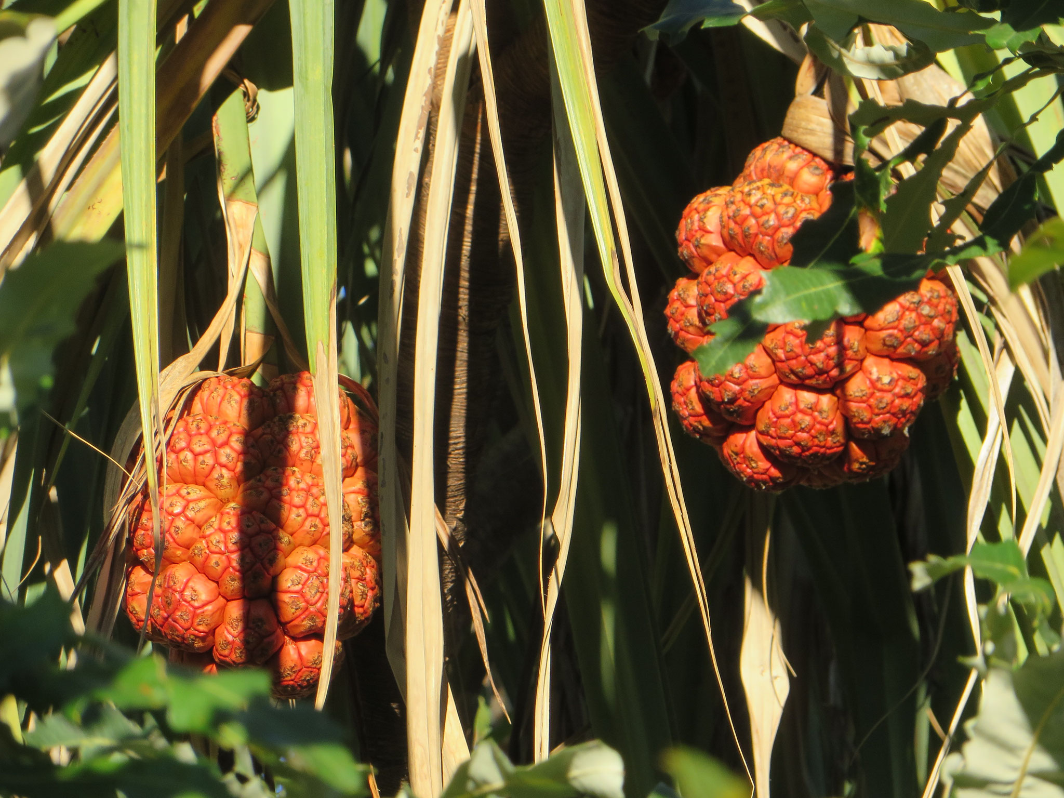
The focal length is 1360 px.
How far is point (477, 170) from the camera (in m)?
1.141
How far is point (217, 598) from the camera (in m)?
0.967
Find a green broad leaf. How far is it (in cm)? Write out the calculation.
Position in the image: (808, 302)
Opposite edges: (693, 353), (929, 255)
Apparent span = sqrt((929 - 693)^2 + (353 - 255)^2) = 256 px
Physical span: about 14.5 cm
Distance from the camera = focal length * physical span / apparent span = 1360 * 14.5 / 256 = 77.0 cm
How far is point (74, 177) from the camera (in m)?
0.987
